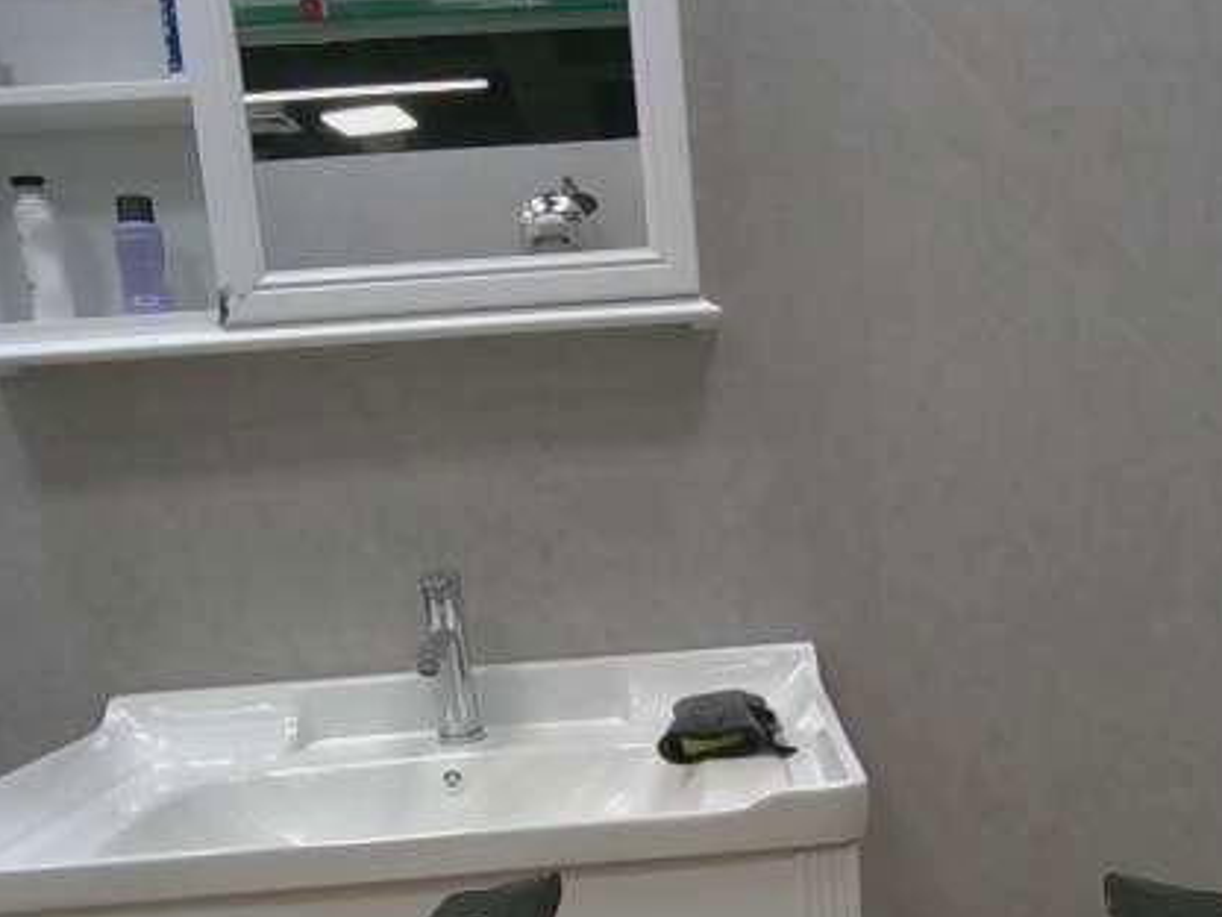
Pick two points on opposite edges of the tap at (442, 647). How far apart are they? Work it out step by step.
Real size ≈ 18.6 cm
Opposite edges: (431, 574), (458, 740)
Size in pixels = √((458 − 431)² + (740 − 574)²) = 168 px
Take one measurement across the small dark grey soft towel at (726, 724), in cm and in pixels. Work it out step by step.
Real size ≈ 11.2 cm
Opposite edges: (669, 730), (777, 720)
Size in pixels = √((777 − 669)² + (730 − 720)²) = 108 px
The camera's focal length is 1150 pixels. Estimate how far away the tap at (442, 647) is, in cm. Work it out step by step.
Depth = focal length × real size / size in pixels = 1150 × 18.6 / 168 = 127.3 cm
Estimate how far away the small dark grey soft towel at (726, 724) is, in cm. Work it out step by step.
Depth = focal length × real size / size in pixels = 1150 × 11.2 / 108 = 119.3 cm
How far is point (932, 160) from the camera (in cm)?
126.1
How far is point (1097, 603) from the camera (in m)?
1.359
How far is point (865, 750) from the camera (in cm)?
137.3
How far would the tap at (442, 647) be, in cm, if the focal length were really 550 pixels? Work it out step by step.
Depth = focal length × real size / size in pixels = 550 × 18.6 / 168 = 60.9 cm
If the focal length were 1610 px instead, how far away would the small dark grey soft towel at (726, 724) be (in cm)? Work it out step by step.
Depth = focal length × real size / size in pixels = 1610 × 11.2 / 108 = 167.0 cm
